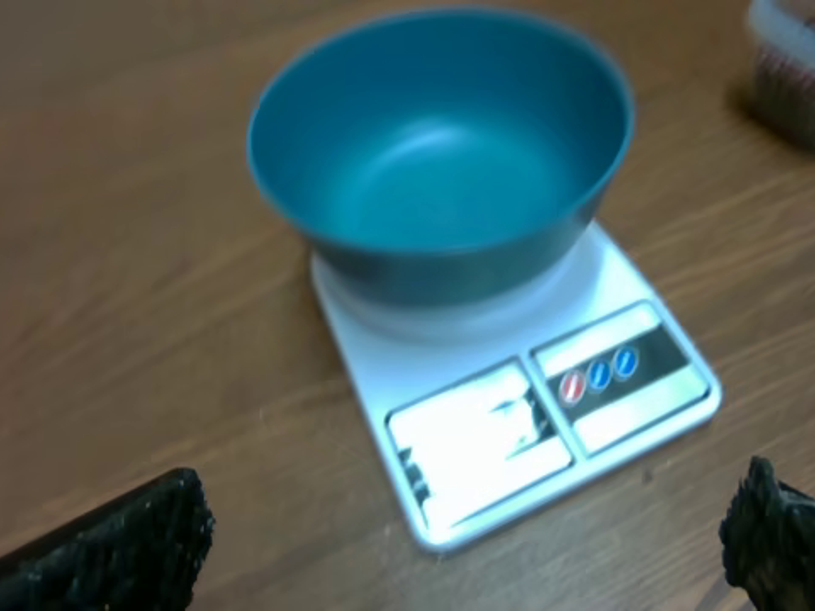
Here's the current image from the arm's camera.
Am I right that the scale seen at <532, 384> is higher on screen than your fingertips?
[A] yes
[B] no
[A] yes
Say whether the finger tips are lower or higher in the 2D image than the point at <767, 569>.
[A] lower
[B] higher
[B] higher
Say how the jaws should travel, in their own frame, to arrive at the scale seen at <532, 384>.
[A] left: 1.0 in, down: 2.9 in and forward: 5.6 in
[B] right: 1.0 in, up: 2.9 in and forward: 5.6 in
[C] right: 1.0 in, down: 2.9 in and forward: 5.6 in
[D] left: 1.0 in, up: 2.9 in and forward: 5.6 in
[C] right: 1.0 in, down: 2.9 in and forward: 5.6 in
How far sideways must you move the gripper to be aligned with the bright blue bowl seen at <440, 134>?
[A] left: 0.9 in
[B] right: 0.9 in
[A] left: 0.9 in
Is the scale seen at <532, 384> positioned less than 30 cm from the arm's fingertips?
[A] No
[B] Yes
[B] Yes
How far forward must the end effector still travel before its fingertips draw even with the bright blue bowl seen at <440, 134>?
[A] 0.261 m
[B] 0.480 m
[A] 0.261 m
